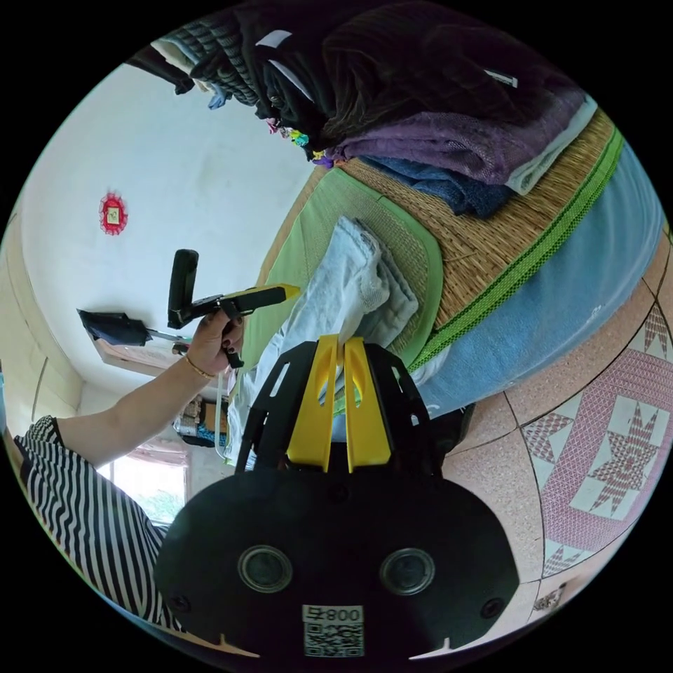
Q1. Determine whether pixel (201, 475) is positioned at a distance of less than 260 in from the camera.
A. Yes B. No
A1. A.

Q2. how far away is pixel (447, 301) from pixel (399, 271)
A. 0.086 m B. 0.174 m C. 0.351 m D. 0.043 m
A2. A.

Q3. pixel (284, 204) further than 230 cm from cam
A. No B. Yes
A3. A.

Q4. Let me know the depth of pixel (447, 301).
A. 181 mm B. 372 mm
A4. A.

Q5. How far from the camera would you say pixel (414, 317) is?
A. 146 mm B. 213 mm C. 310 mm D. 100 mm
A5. B.

